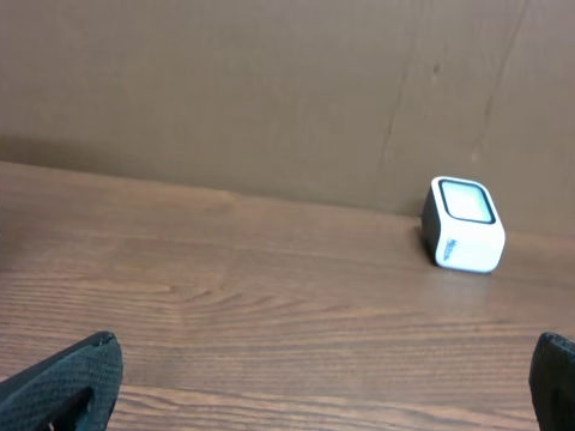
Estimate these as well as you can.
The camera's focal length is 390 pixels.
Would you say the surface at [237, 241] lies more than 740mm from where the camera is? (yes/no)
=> No.
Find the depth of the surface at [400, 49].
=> Its depth is about 548mm.
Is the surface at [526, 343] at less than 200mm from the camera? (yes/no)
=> No.
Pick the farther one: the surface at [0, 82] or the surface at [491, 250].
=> The farther one is the surface at [0, 82].
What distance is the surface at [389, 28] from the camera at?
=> It's roughly 537mm from the lens.
